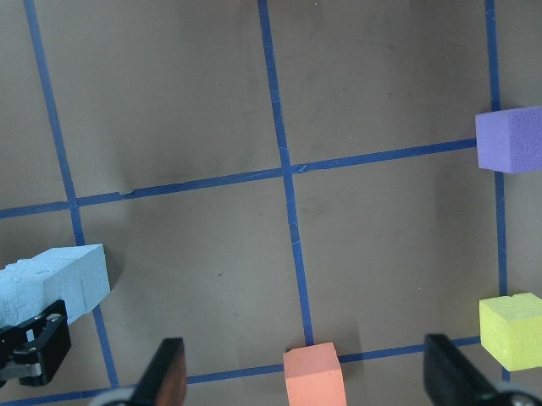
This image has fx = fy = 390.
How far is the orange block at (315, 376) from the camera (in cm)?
41.1
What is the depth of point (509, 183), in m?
0.445
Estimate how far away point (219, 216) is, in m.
0.449
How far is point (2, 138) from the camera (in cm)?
43.2
